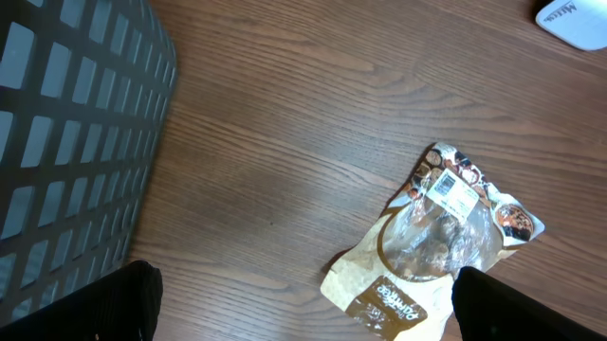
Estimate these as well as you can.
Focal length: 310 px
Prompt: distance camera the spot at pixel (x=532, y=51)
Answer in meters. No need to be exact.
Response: 0.37 meters

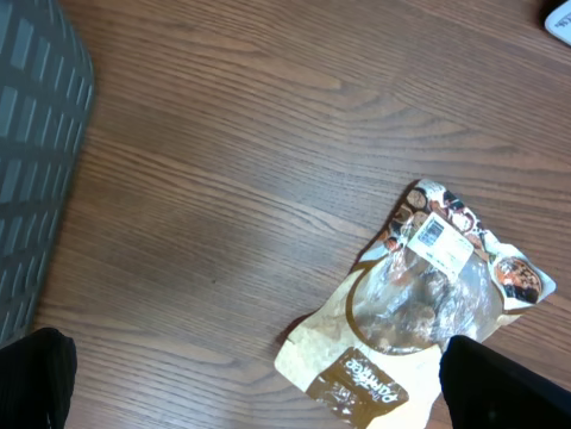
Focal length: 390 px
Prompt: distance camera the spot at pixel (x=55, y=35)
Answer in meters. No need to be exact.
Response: 0.22 meters

